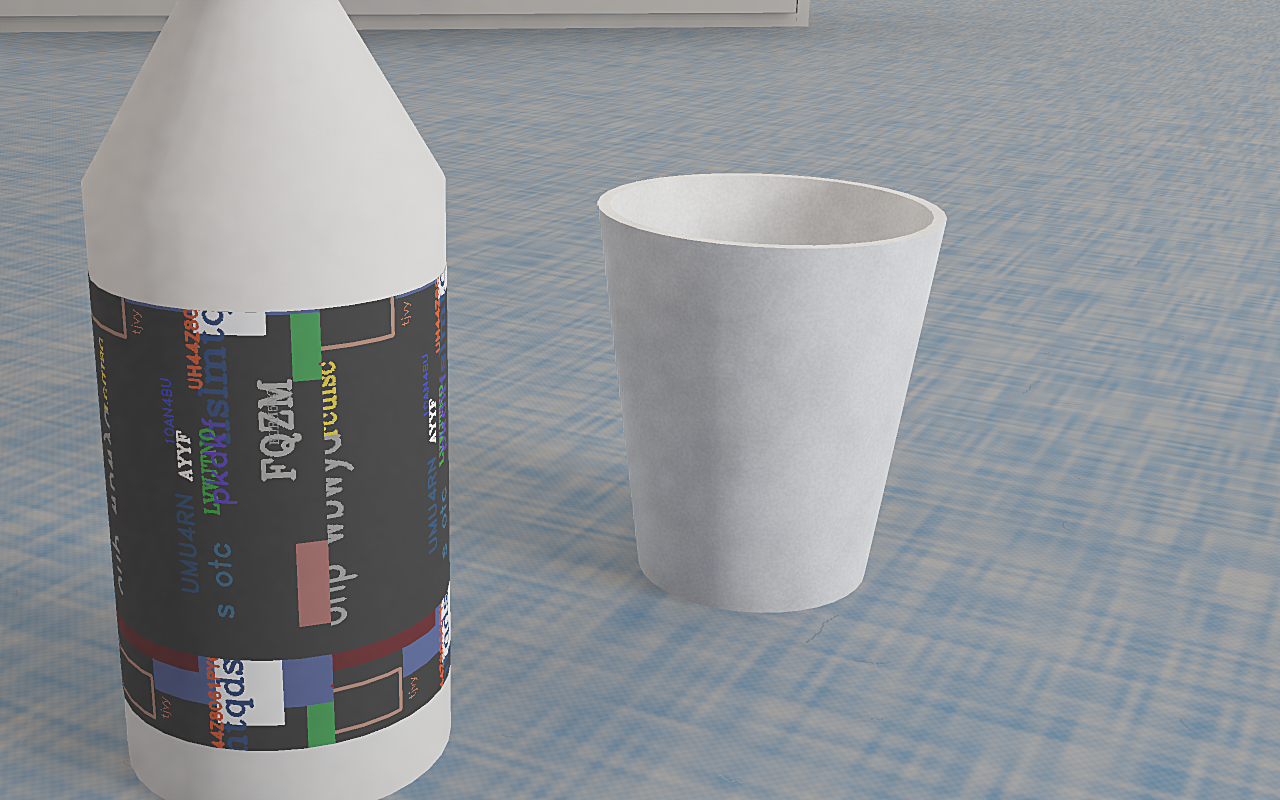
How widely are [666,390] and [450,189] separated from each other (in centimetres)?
50.0

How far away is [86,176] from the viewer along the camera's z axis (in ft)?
0.938

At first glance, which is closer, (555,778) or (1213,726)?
(555,778)

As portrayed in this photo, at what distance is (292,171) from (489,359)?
30.8cm

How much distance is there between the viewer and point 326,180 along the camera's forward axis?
0.894ft

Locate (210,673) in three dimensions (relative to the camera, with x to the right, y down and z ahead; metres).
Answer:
(-0.078, 0.050, 0.295)

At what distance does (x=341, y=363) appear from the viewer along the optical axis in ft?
0.921

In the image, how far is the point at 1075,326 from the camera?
640mm

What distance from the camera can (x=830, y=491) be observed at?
382 millimetres

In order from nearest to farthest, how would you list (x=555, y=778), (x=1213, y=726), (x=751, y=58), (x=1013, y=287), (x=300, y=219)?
1. (x=300, y=219)
2. (x=555, y=778)
3. (x=1213, y=726)
4. (x=1013, y=287)
5. (x=751, y=58)

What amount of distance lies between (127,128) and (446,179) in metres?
0.604

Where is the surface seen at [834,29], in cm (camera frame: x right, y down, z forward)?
(19.9, -37.8, 165.9)

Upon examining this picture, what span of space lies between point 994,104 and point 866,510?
0.864 m

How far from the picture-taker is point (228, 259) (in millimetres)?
270

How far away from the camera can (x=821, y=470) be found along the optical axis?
37.8 cm

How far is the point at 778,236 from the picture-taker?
430 millimetres

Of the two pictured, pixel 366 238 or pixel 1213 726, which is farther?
pixel 1213 726
